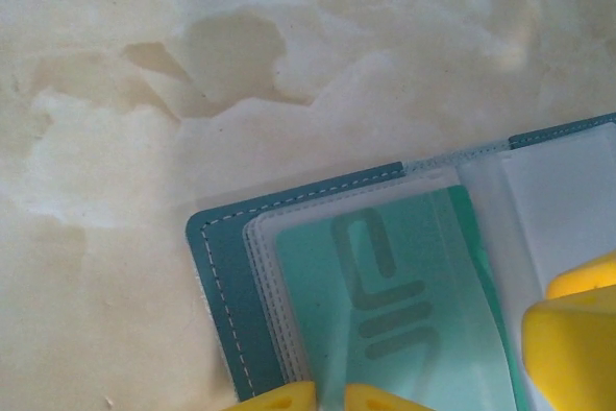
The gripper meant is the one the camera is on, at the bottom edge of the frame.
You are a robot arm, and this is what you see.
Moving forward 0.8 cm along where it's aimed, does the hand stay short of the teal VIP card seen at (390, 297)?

yes

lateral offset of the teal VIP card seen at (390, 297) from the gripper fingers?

right 15 mm

